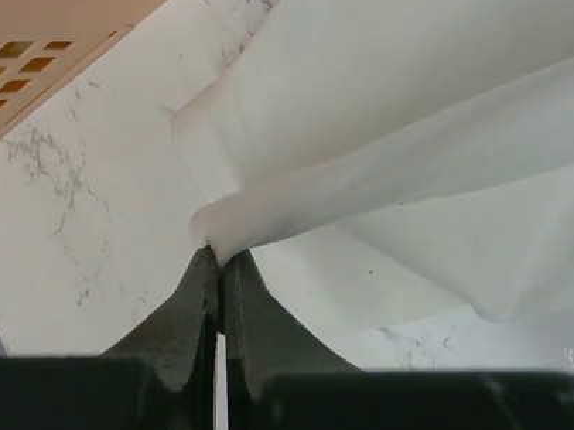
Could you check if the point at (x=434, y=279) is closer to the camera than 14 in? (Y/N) Y
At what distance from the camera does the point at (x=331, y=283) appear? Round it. 22 cm
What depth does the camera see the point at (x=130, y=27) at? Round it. 23 cm
